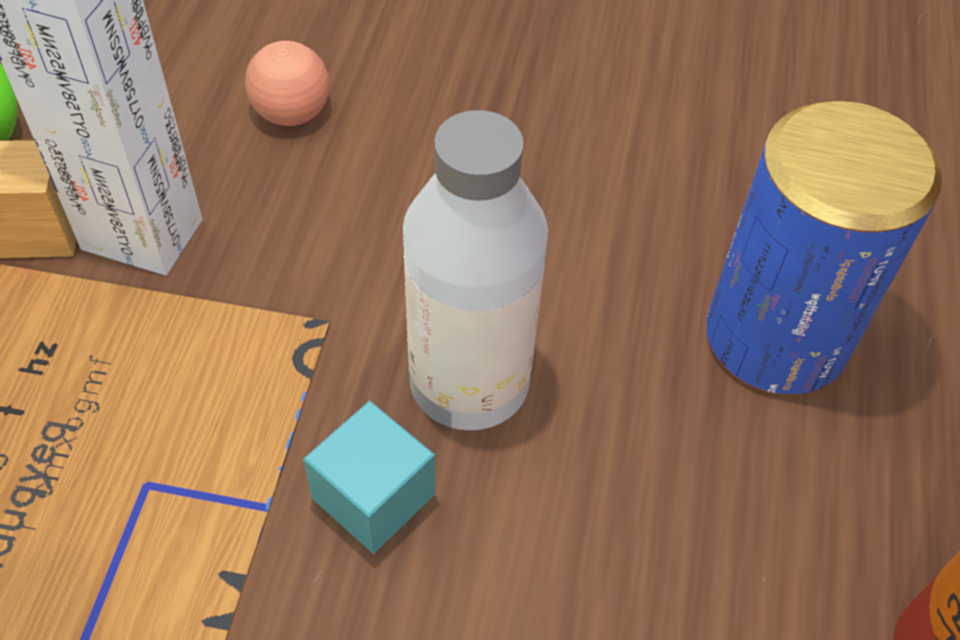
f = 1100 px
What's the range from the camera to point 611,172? 57.0 centimetres
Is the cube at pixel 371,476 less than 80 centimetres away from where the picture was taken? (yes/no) yes
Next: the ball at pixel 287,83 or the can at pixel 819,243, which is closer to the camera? the can
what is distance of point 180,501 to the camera 45.4 centimetres
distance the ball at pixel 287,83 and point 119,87 12.5 centimetres
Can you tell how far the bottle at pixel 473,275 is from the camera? 39.3 centimetres
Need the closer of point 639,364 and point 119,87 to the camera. point 119,87
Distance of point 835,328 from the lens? 44.9 centimetres
